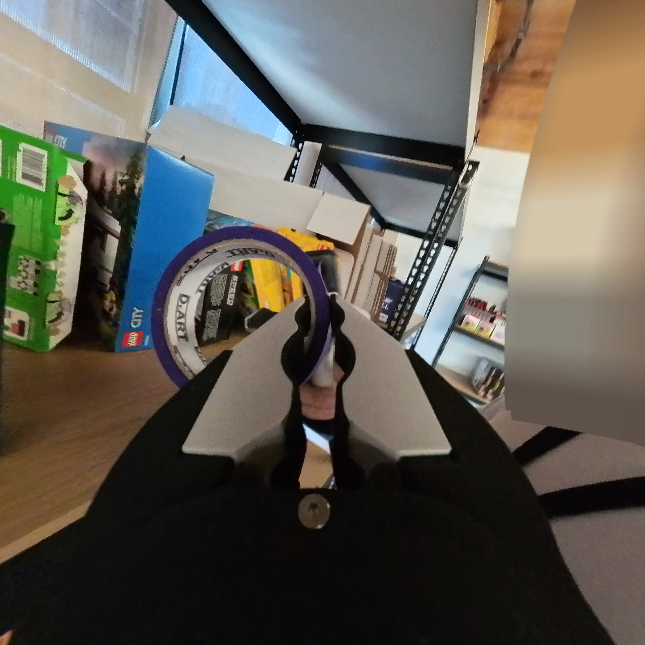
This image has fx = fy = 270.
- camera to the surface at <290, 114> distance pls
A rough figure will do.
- 93 centimetres
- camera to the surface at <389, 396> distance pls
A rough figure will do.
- 8 centimetres
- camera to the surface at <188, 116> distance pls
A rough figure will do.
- 59 centimetres
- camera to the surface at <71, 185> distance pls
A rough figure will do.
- 24 centimetres
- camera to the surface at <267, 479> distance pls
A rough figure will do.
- 8 centimetres
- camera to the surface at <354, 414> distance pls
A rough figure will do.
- 7 centimetres
